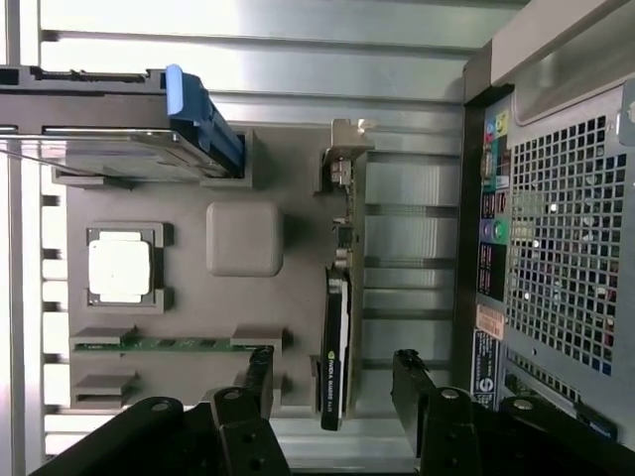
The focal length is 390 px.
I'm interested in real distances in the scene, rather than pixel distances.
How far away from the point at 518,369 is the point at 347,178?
0.165 metres

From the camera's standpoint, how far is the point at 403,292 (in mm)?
301

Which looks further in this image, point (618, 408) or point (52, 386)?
point (52, 386)

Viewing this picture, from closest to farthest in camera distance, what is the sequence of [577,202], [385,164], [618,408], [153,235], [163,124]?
[163,124], [618,408], [577,202], [153,235], [385,164]

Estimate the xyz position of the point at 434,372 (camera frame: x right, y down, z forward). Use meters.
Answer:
(0.092, 0.101, 0.304)

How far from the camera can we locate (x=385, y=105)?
0.961ft

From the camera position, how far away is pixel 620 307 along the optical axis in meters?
0.156

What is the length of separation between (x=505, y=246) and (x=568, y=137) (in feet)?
0.260

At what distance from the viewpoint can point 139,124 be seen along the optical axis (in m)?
0.136

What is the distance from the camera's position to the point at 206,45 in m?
0.286

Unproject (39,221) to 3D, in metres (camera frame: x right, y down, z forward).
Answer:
(-0.207, -0.016, 0.289)

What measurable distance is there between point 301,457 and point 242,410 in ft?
0.809

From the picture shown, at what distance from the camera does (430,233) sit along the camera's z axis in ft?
0.980

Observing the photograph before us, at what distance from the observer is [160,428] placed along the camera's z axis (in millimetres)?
88

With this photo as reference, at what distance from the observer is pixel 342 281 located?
0.720ft

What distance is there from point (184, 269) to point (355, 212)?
142 mm

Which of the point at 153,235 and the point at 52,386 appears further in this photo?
the point at 52,386

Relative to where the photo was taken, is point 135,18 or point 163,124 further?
point 135,18

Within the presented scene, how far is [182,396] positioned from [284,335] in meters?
0.089

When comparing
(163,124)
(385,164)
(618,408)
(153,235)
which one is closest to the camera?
(163,124)

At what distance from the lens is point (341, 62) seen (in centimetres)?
29.0

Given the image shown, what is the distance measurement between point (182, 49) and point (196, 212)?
0.122m

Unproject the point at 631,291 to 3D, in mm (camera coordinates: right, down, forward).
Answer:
(123, 19, 151)
